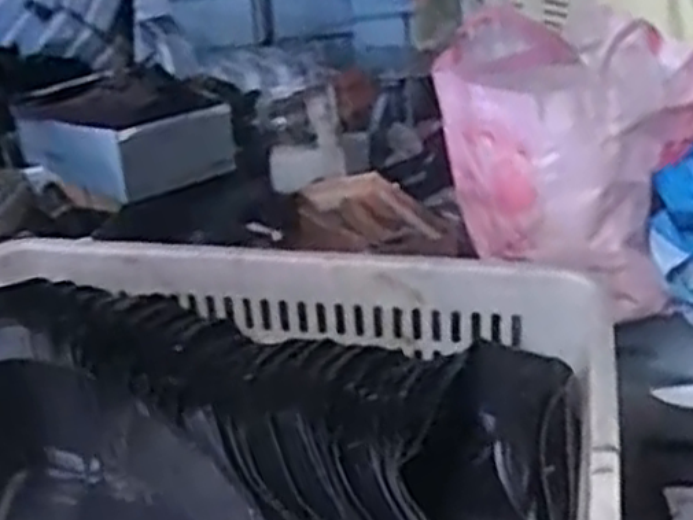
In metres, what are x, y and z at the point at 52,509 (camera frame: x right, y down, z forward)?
(-0.209, 0.178, 0.716)

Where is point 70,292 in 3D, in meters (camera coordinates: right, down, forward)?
(-0.219, 0.026, 0.797)

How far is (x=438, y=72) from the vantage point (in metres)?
1.04

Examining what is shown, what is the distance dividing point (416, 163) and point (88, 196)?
49.6 cm

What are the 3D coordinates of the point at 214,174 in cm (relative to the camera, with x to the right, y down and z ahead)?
(-19.0, -12.3, 144.3)

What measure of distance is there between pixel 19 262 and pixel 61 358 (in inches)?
6.04

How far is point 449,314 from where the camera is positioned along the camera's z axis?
793 mm

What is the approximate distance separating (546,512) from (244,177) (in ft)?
3.01

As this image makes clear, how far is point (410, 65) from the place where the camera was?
260.5 cm

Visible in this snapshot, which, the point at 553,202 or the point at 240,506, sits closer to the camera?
the point at 240,506

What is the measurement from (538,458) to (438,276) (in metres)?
0.19

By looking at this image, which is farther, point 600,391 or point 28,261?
point 28,261

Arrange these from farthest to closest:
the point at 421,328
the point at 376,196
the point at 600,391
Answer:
1. the point at 376,196
2. the point at 421,328
3. the point at 600,391

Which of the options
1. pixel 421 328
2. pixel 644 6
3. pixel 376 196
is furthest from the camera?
pixel 376 196

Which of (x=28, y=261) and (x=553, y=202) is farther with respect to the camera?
(x=553, y=202)

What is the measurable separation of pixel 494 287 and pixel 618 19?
421mm

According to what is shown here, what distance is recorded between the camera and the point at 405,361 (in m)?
0.80

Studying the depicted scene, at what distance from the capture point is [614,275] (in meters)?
1.00

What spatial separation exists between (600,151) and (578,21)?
0.27 m

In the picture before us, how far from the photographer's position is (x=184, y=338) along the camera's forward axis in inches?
31.35

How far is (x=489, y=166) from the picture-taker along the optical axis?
40.58 inches

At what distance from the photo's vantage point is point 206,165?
1.42m

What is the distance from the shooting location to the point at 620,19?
3.441 feet
